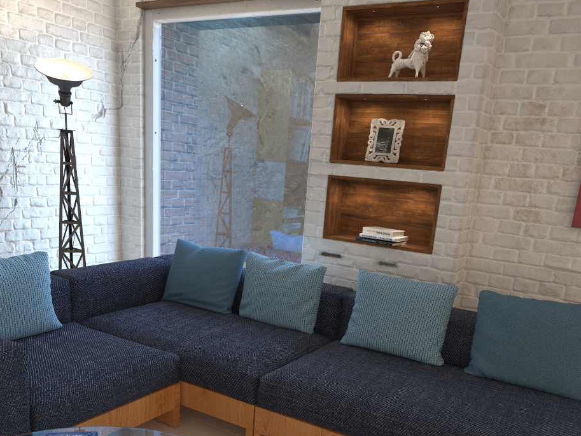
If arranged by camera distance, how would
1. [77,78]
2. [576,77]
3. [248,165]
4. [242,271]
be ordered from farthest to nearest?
1. [248,165]
2. [77,78]
3. [242,271]
4. [576,77]

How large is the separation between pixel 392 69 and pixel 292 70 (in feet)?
2.64

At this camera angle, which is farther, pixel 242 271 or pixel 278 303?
pixel 242 271

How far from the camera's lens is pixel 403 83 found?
10.3ft

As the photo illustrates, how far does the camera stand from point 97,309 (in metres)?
3.15

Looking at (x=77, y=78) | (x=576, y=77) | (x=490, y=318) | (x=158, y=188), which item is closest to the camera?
(x=490, y=318)

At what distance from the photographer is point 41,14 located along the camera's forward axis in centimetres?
393

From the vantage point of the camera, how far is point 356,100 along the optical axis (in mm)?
3402

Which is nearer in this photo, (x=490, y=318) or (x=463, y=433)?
(x=463, y=433)

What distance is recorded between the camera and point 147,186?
4444 mm

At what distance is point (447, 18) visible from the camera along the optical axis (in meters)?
3.17

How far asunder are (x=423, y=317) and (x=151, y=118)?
8.85 ft

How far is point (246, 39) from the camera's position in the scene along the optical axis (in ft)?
13.0

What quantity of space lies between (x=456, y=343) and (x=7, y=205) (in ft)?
9.76

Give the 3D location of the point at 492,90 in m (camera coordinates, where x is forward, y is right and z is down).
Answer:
(3.05, 1.04, -0.65)

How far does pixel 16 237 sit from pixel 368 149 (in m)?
2.41

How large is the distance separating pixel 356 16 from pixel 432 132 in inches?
30.8

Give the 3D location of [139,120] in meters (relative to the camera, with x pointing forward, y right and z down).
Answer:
(4.40, -1.13, -0.71)

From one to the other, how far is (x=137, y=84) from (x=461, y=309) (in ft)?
9.56

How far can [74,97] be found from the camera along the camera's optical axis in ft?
13.7

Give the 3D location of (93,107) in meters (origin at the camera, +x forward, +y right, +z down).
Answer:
(4.31, -1.44, -0.78)

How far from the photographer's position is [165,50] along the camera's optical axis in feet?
14.3

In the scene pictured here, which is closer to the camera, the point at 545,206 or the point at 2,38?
the point at 545,206
